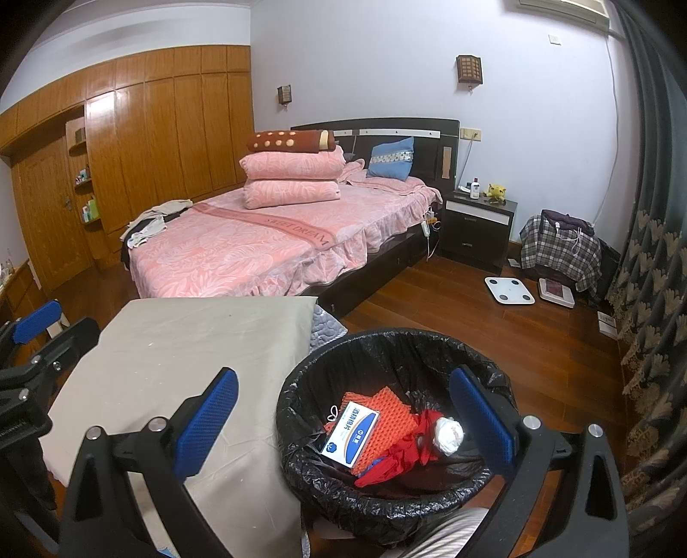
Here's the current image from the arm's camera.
From this vantage point, how far off is the spot at pixel (383,426)? (Unit: mm) 399 millimetres
Estimate the camera's range to the spot at pixel (326,411). (Unit: mm) 428 millimetres
Need depth of the spot at pixel (478,204) from the camera. (Unit: mm) 1499 millimetres
does the spot at pixel (541,320) exceed 3000 millimetres in distance from the camera No
